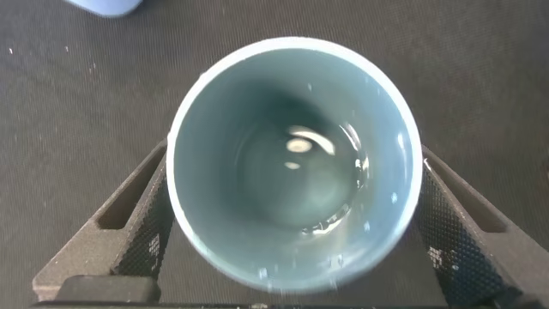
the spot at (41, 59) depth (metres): 0.205
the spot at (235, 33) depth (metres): 0.190
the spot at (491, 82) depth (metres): 0.171
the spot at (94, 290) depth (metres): 0.064
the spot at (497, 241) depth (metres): 0.077
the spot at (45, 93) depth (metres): 0.202
